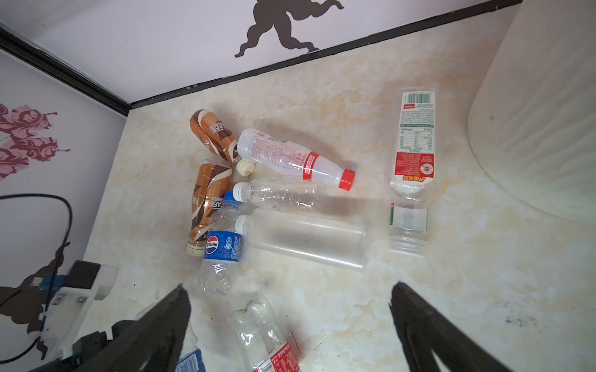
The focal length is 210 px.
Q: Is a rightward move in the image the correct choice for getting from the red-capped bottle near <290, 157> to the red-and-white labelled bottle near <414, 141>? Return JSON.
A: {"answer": "yes"}
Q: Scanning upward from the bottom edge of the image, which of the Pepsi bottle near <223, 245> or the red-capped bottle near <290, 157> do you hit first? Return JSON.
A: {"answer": "the Pepsi bottle"}
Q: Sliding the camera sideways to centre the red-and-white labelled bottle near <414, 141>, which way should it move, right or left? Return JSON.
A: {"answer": "right"}
